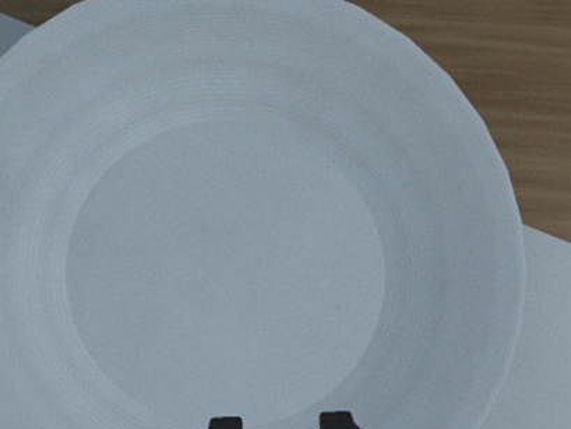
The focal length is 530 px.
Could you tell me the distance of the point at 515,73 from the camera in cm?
21.2

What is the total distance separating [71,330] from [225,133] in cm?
10.4

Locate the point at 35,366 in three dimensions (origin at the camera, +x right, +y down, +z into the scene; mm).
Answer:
(-103, 62, 215)

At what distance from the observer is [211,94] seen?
202 millimetres

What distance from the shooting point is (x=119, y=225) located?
213 mm

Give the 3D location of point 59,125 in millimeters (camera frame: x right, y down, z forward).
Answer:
(-85, -33, 198)

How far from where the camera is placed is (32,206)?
205 millimetres

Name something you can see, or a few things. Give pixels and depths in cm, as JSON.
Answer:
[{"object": "plate", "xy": [215, 252], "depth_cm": 21.6}]

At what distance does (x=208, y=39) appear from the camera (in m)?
0.191

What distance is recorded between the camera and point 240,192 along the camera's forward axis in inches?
8.35

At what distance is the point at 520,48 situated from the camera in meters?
0.211

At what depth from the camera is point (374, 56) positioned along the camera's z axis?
18.9cm
